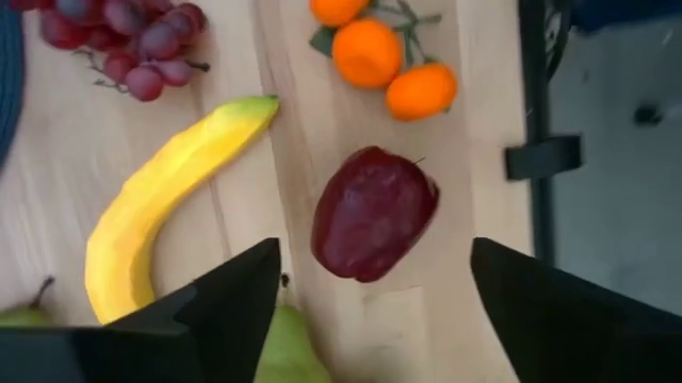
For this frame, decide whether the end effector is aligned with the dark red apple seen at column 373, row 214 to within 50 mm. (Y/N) Y.
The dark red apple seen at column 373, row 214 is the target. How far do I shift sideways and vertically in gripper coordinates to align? 0.2 in to the right, 0.8 in down.
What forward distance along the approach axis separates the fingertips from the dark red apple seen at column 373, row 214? Roughly 3.2 in.
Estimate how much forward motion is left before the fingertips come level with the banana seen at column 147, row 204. Roughly 3.8 in.
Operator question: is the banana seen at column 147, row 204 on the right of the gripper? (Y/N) N.
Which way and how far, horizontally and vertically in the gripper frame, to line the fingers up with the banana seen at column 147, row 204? 5.1 in to the left, 0.8 in down.
